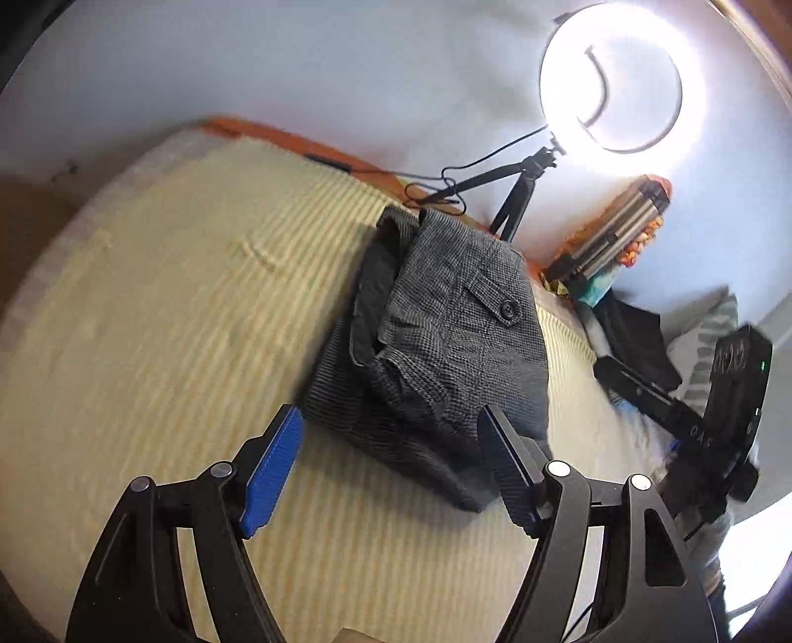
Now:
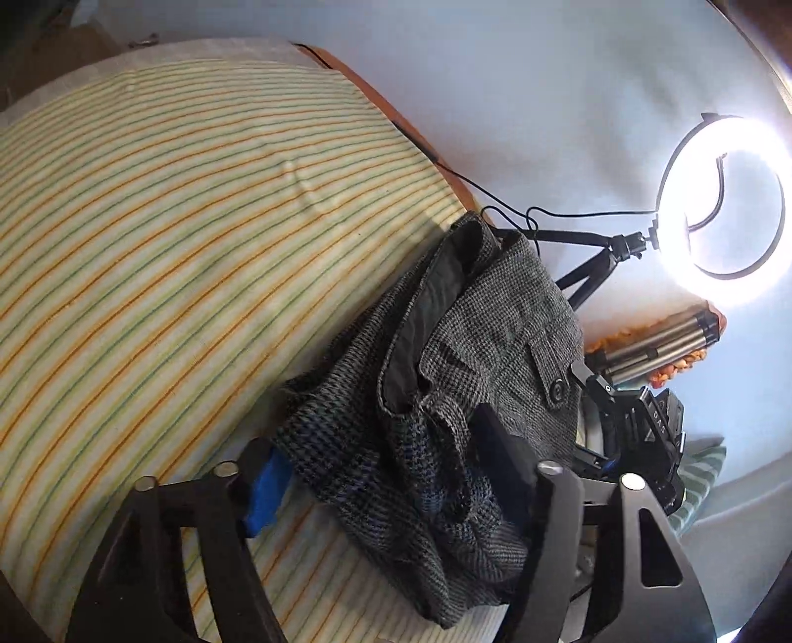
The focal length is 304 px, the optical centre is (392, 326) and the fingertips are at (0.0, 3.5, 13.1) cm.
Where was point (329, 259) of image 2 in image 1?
[301, 295]
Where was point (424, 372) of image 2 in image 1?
[382, 340]
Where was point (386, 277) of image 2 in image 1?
[343, 286]
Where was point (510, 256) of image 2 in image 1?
[423, 231]
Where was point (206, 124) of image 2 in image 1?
[179, 243]
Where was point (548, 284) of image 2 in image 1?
[465, 235]
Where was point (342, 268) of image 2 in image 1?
[311, 296]
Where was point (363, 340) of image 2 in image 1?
[334, 338]
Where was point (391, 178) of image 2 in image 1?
[321, 207]
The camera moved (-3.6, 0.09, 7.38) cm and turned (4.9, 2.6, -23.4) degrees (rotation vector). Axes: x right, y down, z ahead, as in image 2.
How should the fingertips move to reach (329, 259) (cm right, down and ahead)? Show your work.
In image 1: (301, 295)
Lens distortion: small
Without the rotation = (301, 295) rotated by (-4.9, -2.6, 23.4) degrees = (302, 284)
Parallax in x = 302 − 329 = -27 px
Pixels from centre = 302 − 392 = -90 px
Depth = (focal length × move right − pixels from centre × move ahead) / parallax = (304 × (-3.6) − (-90) × 7.38) / (-27) = (-1094.4 − (-664.2)) / (-27) = -430.2 / (-27) = 15.9 cm
Right of the camera ≈ -3.4 cm
Down from the camera ≈ -3.6 cm
From the fingertips = (right, down, depth) − fingertips = (-3.4, -3.6, 15.9) − (0.0, 3.5, 13.1) = (-3.4, -7.1, 2.8) cm
Between the fingers? no
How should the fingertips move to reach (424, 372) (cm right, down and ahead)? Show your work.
In image 1: (382, 340)
Lens distortion: small
Without the rotation = (382, 340) rotated by (-4.9, -2.6, 23.4) degrees = (358, 358)
Parallax in x = 358 − 424 = -66 px
Pixels from centre = 358 − 392 = -34 px
Depth = (focal length × move right − pixels from centre × move ahead) / parallax = (304 × (-3.6) − (-34) × 7.38) / (-66) = (-1094.4 − (-250.92)) / (-66) = -843.48 / (-66) = 12.8 cm
Right of the camera = (x − centre x) × depth / focal length = (424 − 392) × 12.8 / 304 = 1.3 cm
Down from the camera = (y − centre y) × depth / focal length = (372 − 326) × 12.8 / 304 = 1.9 cm
From the fingertips = (right, down, depth) − fingertips = (1.3, 1.9, 12.8) − (0.0, 3.5, 13.1) = (1.3, -1.6, -0.3) cm
Between the fingers? maybe
